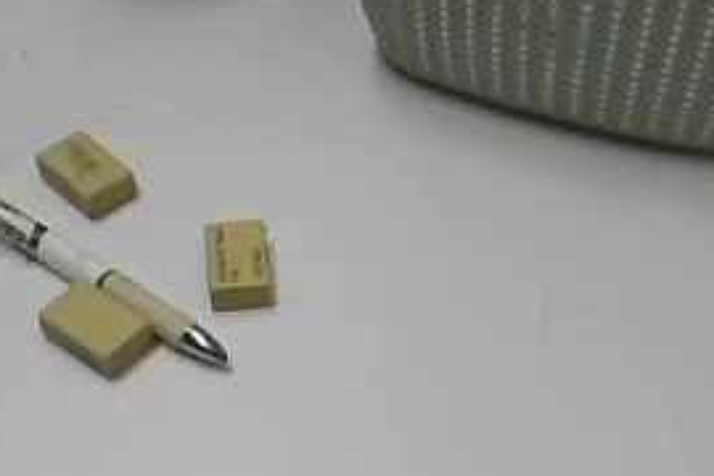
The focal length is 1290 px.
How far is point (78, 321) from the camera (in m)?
0.429
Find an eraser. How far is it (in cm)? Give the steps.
Location: (75, 162)
Endpoints: (55, 147), (120, 205)
Size in pixels = sqrt((120 - 55)^2 + (205 - 147)^2) = 87 px
Actual size: about 3.3 cm
Depth = focal length * actual size / size in pixels = 1290 * 3.3 / 87 = 48.9 cm
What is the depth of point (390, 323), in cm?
44.7
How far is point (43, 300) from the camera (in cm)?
44.7
